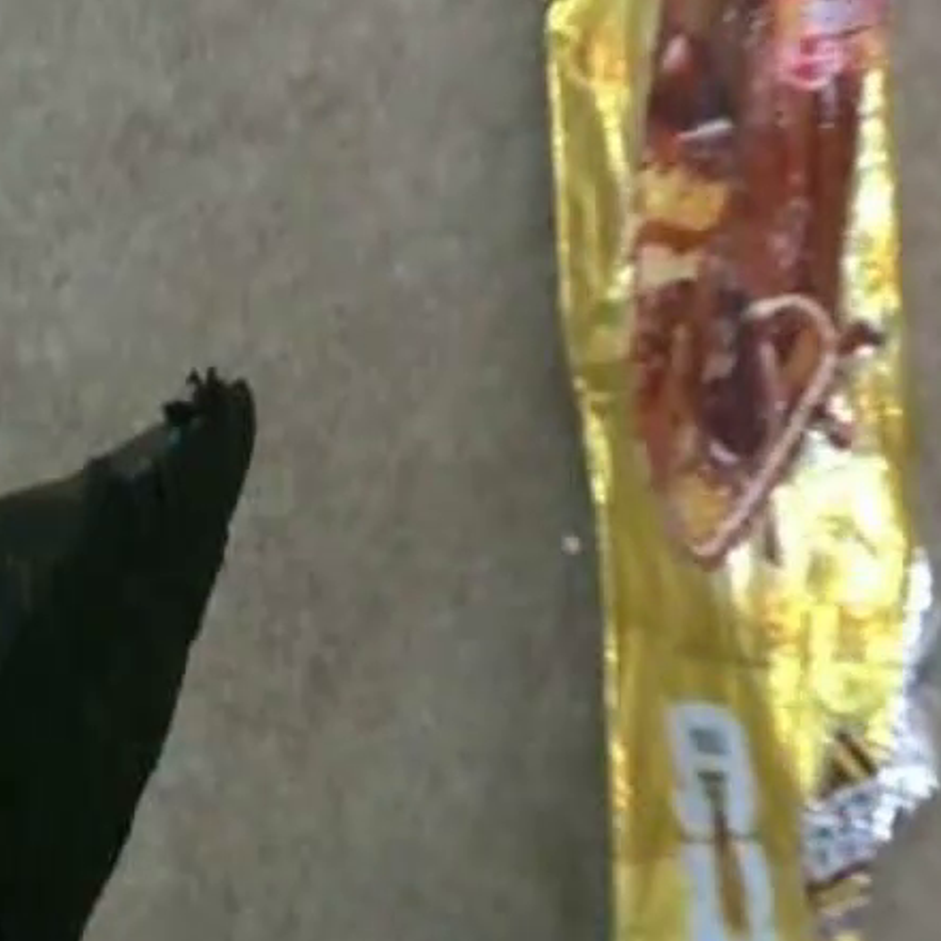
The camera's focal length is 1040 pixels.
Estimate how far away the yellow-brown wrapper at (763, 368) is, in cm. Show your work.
Actual size ≈ 6.4 cm
Edge pixels: (573, 381), (903, 359)
Size in pixels = √((903 − 573)² + (381 − 359)²) = 331 px
Depth = focal length × actual size / size in pixels = 1040 × 6.4 / 331 = 20.1 cm
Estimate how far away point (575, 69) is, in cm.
20.0
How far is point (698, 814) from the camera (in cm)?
18.0
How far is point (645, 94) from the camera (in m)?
0.200
